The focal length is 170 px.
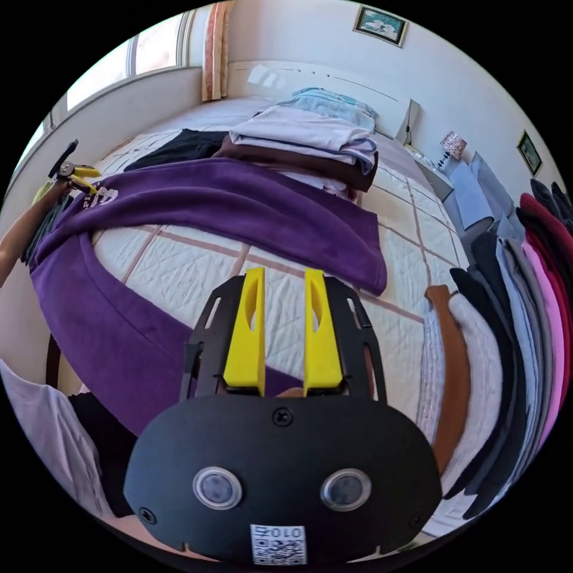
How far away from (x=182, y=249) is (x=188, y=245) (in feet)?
0.039

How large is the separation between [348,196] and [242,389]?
36.4 centimetres

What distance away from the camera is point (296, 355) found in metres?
0.195

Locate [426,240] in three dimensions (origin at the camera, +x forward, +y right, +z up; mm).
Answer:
(330, 364, 136)

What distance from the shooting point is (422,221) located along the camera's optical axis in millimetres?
365

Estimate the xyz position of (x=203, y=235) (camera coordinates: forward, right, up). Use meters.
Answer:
(0.246, -0.135, 0.095)

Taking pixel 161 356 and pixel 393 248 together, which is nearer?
pixel 161 356

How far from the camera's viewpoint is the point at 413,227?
0.341m

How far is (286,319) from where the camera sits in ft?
0.693

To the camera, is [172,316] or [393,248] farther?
[393,248]

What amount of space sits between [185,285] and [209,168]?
23.6cm

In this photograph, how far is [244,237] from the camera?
0.802ft

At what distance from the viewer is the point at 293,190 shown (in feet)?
0.906

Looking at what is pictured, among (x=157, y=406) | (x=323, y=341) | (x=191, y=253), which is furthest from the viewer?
(x=191, y=253)

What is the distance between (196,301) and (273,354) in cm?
12.2

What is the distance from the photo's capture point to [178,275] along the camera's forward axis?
21.4 centimetres

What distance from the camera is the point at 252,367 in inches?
2.56

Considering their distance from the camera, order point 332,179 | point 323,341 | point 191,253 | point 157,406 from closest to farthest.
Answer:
1. point 323,341
2. point 157,406
3. point 191,253
4. point 332,179

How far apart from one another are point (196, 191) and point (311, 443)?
13.36 inches

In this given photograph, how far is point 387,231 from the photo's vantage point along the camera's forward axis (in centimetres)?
31.3

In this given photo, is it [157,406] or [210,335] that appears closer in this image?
[210,335]

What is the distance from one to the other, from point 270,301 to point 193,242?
0.159 meters

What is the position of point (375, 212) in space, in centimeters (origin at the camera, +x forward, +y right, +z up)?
(33.4, 21.0, 18.8)
